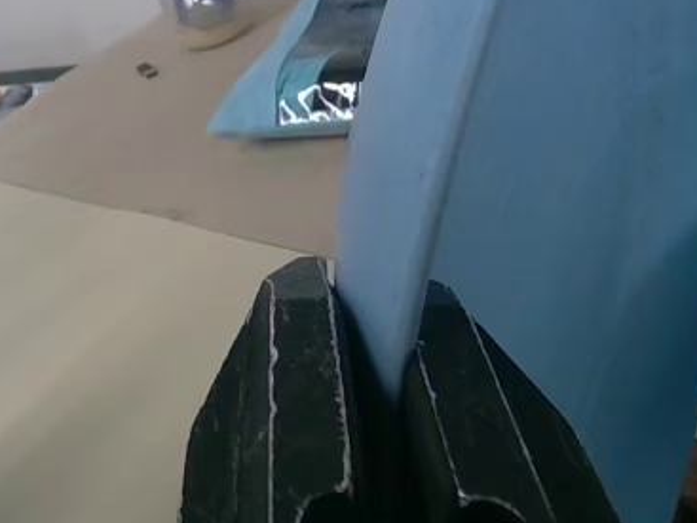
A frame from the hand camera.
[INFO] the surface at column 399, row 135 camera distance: 7.1cm
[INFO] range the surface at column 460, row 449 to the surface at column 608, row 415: 13.0cm
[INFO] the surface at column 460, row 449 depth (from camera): 6.4cm
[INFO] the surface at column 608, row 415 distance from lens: 18.2cm
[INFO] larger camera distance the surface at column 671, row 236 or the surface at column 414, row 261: the surface at column 671, row 236
